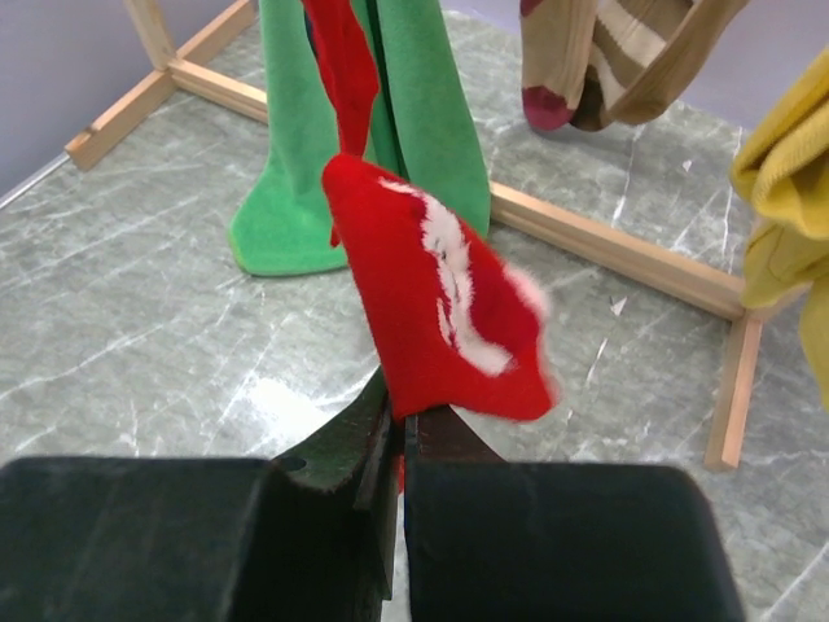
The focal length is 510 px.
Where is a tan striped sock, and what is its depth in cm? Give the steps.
Location: (557, 26)
Edge pixels: (522, 66), (586, 66)
Apparent size = 586 - 522 = 64 px
Real size ≈ 5.7 cm
Depth = focal length × real size / apparent size = 510 × 5.7 / 64 = 45.4 cm
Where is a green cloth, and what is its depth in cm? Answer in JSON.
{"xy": [424, 139], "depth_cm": 37.2}
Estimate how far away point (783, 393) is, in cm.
39.5
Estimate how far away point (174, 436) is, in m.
0.36
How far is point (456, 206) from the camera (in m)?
0.41
